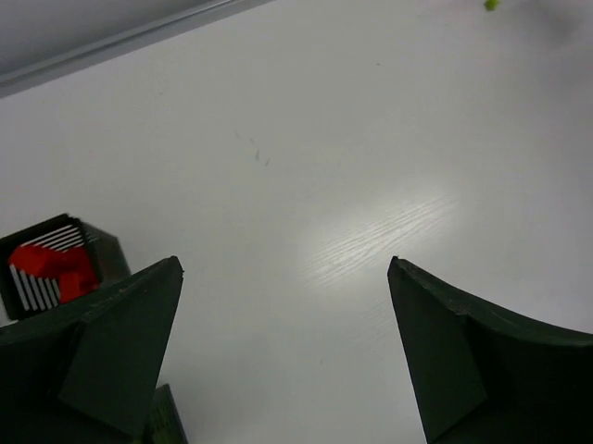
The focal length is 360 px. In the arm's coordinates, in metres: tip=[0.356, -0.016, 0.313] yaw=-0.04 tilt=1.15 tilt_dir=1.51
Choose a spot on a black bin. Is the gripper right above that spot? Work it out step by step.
Black bin: at (28, 295)
Where the gripper would land: (283, 306)
Offset right in the image ≈ -0.245 m
Offset up in the image ≈ 0.006 m
Image right, in the arm's axes = (cos(yaw), sin(yaw)) = (cos(-0.04), sin(-0.04)) = (0.999, -0.040)
Image up, in the arm's axes = (-sin(yaw), cos(yaw)) = (0.040, 0.999)
Move = offset right × image right + offset up × image up = -0.245 × (0.999, -0.040) + 0.006 × (0.040, 0.999) = (-0.245, 0.016) m
Goal = tip + move = (0.356, -0.016) + (-0.245, 0.016) = (0.111, 0.000) m
Distance to move = √((-0.245)² + 0.016²) = 0.246 m
Lined up (within 0.02 m)? 0.246 ≥ 0.02, so no
